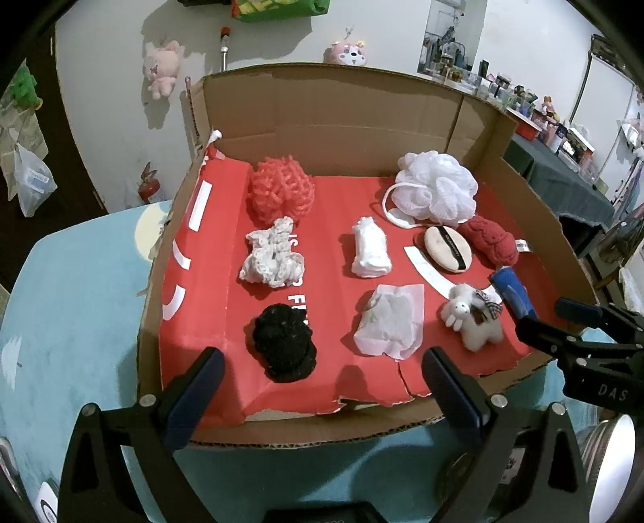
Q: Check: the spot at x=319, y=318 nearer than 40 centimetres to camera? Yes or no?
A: yes
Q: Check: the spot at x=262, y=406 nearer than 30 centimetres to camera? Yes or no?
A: yes
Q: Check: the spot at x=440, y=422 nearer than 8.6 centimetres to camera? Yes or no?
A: no
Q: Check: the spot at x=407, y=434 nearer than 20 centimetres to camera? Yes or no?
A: yes
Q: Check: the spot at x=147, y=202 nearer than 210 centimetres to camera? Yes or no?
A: yes
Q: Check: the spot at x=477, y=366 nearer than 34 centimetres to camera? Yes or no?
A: yes
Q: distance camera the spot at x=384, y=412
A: ~12.4 centimetres
